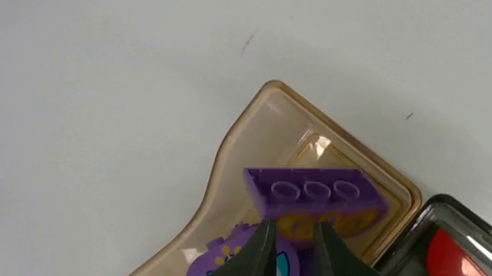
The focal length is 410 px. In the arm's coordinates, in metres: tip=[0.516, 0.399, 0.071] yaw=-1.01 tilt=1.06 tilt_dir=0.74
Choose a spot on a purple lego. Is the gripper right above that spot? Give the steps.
Purple lego: pixel (315, 191)
Spot straight below the gripper: (298, 230)
Offset right in the image ~ 0.005 m
Offset up in the image ~ 0.014 m
Image right, in the arm's axes = (cos(yaw), sin(yaw)) = (cos(-1.01), sin(-1.01)) = (0.532, -0.847)
Image up, in the arm's axes = (-sin(yaw), cos(yaw)) = (0.847, 0.532)
Move = offset right * image right + offset up * image up = 0.005 * (0.532, -0.847) + 0.014 * (0.847, 0.532) = (0.015, 0.003) m
Target = tip + move = (0.516, 0.399) + (0.015, 0.003) = (0.531, 0.402) m
Distance to move = sqrt(0.015**2 + 0.003**2) = 0.015 m
Lined up (within 0.02 m)? 0.015 < 0.02, so yes
